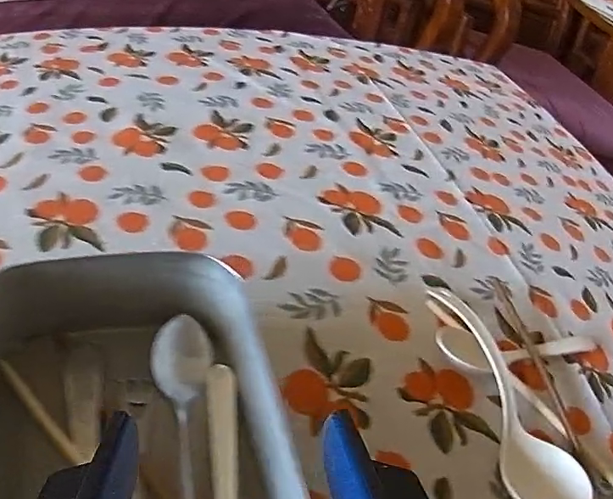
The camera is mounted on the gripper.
Has point (579,290) got more than 80 cm of space between it and the camera?
[1] Yes [2] No
Answer: [2]
Which of point (240,26) and point (425,222) is the camera farther from?
[1] point (425,222) [2] point (240,26)
Answer: [2]
What is the distance between the camera and point (549,108)?
[1] 95.9 cm [2] 11.8 cm [3] 23.7 cm [4] 47.6 cm
Answer: [1]
Say the depth of point (178,189).
[1] 7.3 cm [2] 21.0 cm [3] 12.4 cm [4] 35.7 cm
Answer: [4]
Is point (465,446) more distant from the camera than 40 cm?
[1] Yes [2] No
Answer: [2]
Is it more than 70 cm from the camera to point (228,107)?
[1] Yes [2] No
Answer: [2]
